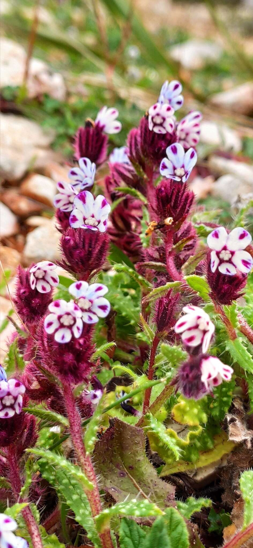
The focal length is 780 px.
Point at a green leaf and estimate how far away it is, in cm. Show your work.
Location: (127, 510)
Edges: (95, 519), (156, 505)
Size in the image = sqrt((156 - 95)^2 + (519 - 505)^2) = 63 px
Actual size ≈ 1.7 cm
Depth = focal length * actual size / size in the image = 780 * 1.7 / 63 = 21.0 cm
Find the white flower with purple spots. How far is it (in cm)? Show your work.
Location: (195, 327)
Edges: (186, 305), (205, 351)
Size in the image = sqrt((205 - 186)^2 + (351 - 305)^2) = 50 px
Actual size ≈ 1.4 cm
Depth = focal length * actual size / size in the image = 780 * 1.4 / 50 = 21.8 cm
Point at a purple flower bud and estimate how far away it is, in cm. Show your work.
Location: (84, 251)
Edges: (66, 269), (102, 232)
Size in the image = sqrt((102 - 66)^2 + (269 - 232)^2) = 52 px
Actual size ≈ 1.6 cm
Depth = focal length * actual size / size in the image = 780 * 1.6 / 52 = 24.0 cm
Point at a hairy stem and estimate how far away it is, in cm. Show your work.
Location: (150, 373)
Edges: (144, 414), (156, 335)
Size in the image = sqrt((156 - 144)^2 + (414 - 335)^2) = 80 px
Actual size ≈ 2.6 cm
Depth = focal length * actual size / size in the image = 780 * 2.6 / 80 = 25.4 cm
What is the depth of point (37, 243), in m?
0.379
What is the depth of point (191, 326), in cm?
21.1
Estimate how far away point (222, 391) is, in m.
0.260
